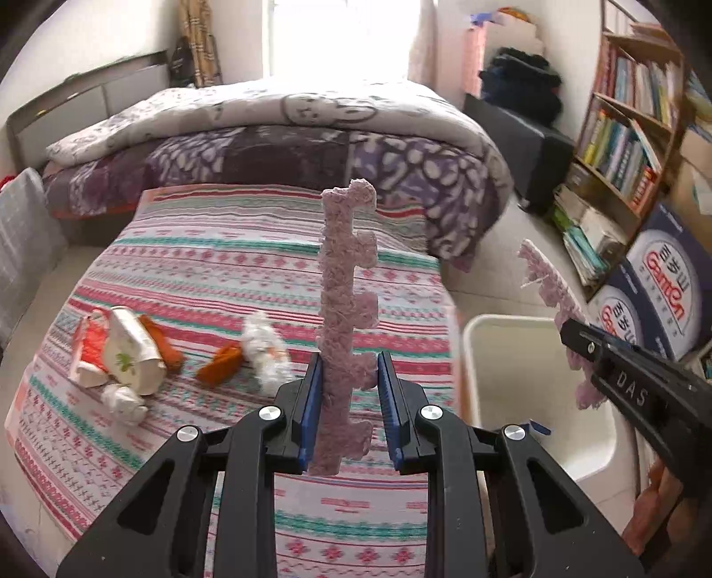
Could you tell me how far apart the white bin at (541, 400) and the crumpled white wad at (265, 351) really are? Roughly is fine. 44 cm
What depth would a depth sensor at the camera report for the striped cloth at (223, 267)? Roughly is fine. 34 cm
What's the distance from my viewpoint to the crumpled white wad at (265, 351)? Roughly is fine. 24 cm
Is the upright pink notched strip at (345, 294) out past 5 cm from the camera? yes
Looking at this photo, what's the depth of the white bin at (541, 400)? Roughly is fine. 36 cm
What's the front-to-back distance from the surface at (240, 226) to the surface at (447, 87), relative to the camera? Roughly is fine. 134 cm
